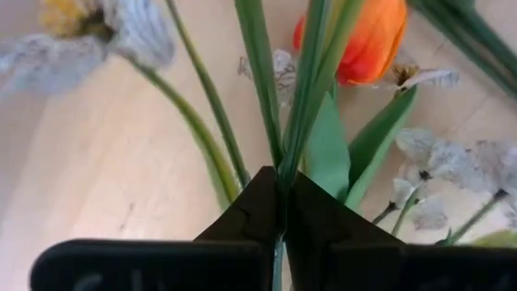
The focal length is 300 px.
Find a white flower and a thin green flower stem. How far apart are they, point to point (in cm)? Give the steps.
White flower: pixel (427, 216), depth ≈ 14.2 cm
Thin green flower stem: pixel (210, 148), depth ≈ 15.6 cm
Gap across the image ≈ 11.0 cm
Depth gap = 15.6 − 14.2 = 1.4 cm
Total distance = √(gap across the image² + depth gap²) = √(11.0² + 1.4²) = 11.1 cm
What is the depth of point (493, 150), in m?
0.130
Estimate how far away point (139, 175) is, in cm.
16.8
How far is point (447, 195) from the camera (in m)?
0.138
